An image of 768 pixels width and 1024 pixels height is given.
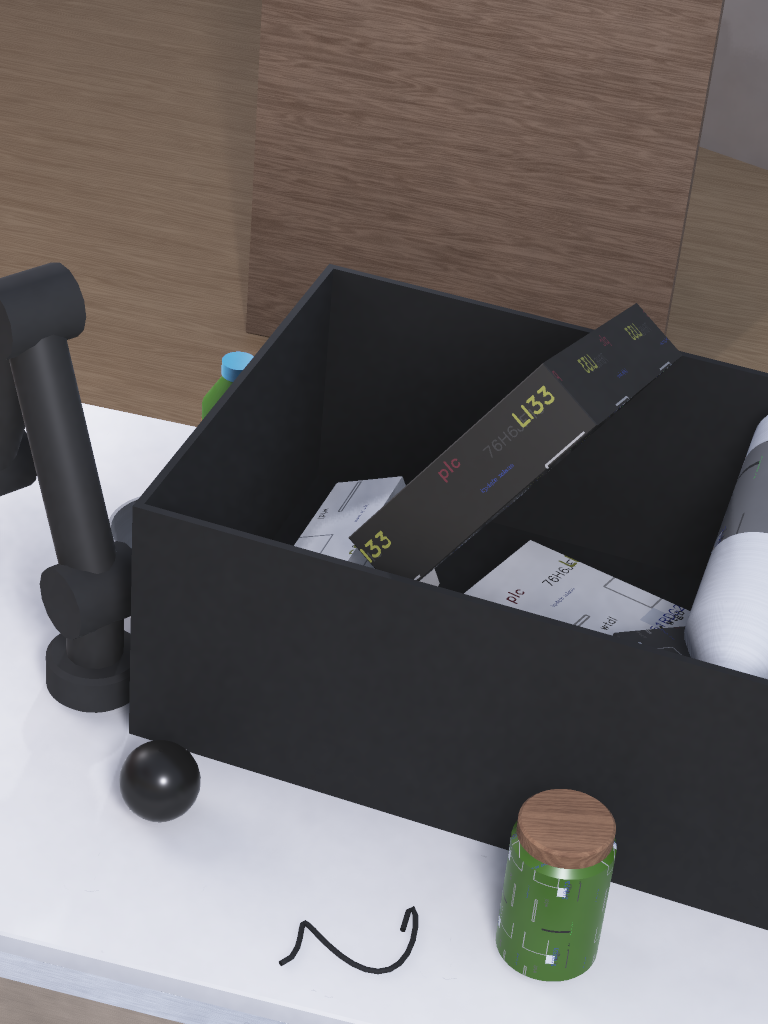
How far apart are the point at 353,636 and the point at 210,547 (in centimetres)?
12.2

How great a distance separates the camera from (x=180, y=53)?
16.069 feet

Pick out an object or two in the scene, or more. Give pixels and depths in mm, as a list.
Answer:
- bottle (737, 576): 1674 mm

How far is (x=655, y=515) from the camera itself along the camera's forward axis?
77.50 inches

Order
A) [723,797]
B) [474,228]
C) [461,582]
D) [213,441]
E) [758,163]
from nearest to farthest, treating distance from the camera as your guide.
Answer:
[723,797], [213,441], [461,582], [474,228], [758,163]

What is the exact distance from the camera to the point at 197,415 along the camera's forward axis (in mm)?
3752

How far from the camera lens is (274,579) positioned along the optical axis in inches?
64.26

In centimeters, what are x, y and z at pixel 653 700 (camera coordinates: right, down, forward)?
(18.8, 13.1, 157.2)

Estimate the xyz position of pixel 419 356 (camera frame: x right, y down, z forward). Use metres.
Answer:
(0.031, -0.136, 1.965)

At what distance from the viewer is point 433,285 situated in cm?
382.4

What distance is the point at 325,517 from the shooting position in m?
1.844

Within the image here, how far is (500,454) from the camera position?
1.601 meters

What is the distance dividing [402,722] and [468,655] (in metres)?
0.090

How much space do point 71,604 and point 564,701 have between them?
0.393 metres

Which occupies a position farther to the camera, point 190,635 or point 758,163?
point 758,163

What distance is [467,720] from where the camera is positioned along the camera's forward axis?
1641mm

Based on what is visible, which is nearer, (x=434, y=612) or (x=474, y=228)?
(x=434, y=612)

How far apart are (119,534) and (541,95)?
1841 millimetres
